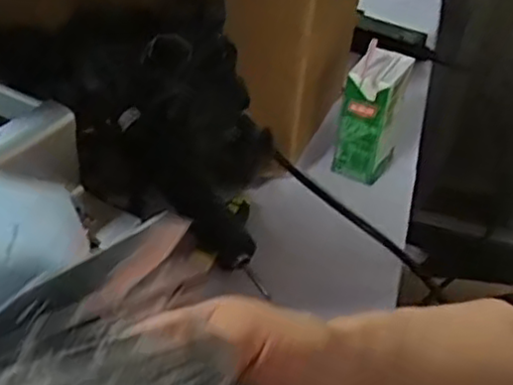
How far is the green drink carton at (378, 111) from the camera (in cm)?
64.9
